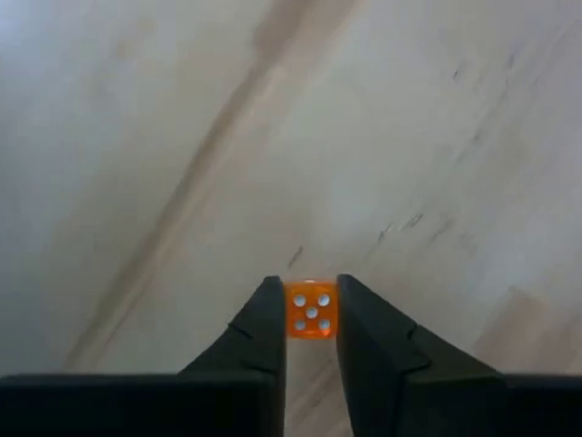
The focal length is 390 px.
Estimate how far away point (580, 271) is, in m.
0.118
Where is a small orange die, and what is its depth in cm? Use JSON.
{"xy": [312, 295], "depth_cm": 9.7}
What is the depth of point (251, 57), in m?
0.123
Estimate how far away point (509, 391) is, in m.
0.037
